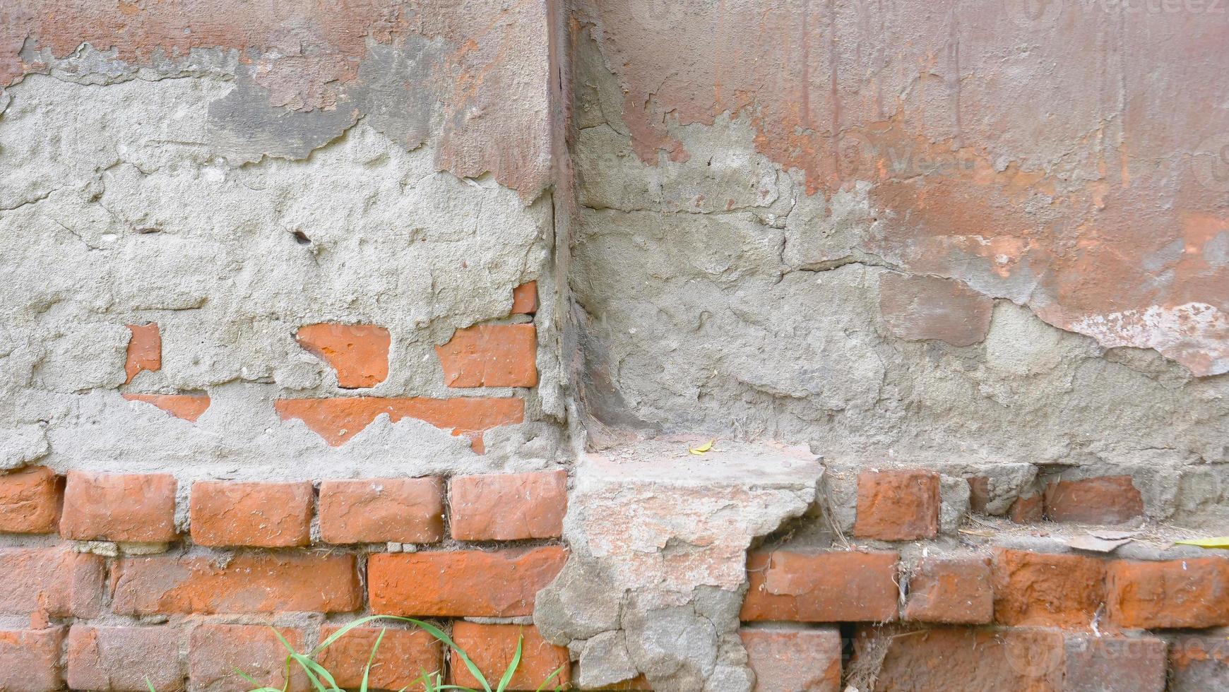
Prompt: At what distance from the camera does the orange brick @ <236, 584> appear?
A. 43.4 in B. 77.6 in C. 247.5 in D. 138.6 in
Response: A

